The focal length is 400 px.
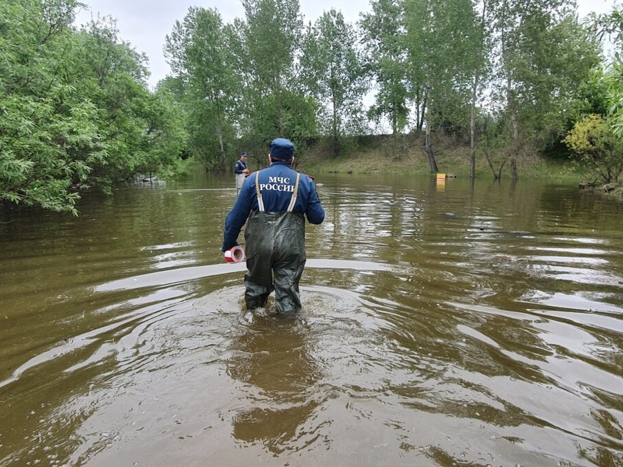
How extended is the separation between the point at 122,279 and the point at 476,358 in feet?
16.5

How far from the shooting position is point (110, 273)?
657 cm

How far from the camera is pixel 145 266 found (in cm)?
694

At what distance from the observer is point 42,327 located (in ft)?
15.0

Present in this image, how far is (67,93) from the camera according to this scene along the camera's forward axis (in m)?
10.3

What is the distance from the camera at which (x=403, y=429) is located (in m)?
2.60

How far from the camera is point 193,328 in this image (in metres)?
4.40

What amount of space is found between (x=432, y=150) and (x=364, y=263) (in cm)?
3542

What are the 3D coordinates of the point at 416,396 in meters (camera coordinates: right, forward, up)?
(0.79, 2.97, -1.23)

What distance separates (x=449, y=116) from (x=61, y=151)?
28500 millimetres

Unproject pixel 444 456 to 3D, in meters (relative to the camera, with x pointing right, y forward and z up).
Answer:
(0.80, 2.35, -1.33)

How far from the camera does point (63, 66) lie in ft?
34.2

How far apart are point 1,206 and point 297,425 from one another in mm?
13445

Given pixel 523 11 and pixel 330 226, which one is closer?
pixel 330 226

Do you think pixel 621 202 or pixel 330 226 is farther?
pixel 621 202

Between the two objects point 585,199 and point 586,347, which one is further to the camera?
point 585,199

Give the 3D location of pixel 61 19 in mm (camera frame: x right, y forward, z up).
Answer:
(-6317, 10921, 5450)

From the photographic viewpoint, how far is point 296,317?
461 centimetres

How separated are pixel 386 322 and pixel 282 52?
3971 cm

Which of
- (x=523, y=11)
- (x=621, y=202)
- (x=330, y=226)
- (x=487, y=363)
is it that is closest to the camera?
(x=487, y=363)

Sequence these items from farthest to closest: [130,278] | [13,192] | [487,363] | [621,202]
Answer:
[621,202] > [13,192] > [130,278] > [487,363]

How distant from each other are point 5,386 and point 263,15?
136ft

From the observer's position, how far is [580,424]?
2.58 m
